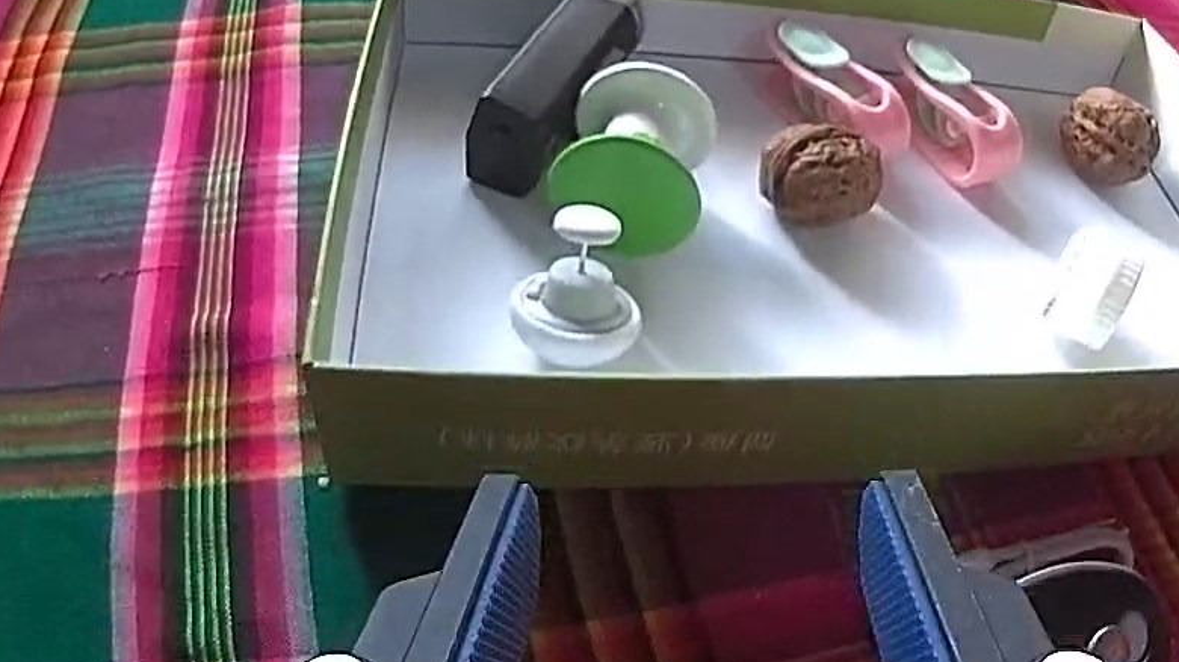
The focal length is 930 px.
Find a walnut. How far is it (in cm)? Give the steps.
Position in the image: (821, 173)
Edges: (759, 175), (883, 175)
Apparent span = 883 - 759 = 124 px
True span: about 3.0 cm
Distance from the camera = focal length * true span / apparent span = 930 * 3.0 / 124 = 22.5 cm
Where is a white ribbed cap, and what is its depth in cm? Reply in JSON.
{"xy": [1092, 301], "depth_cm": 20.2}
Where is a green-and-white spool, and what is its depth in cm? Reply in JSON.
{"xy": [632, 159], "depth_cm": 19.2}
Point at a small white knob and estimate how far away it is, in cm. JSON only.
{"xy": [572, 287], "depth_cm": 17.6}
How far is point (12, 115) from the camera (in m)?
0.209
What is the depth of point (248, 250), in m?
0.195
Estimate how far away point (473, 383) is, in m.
0.141
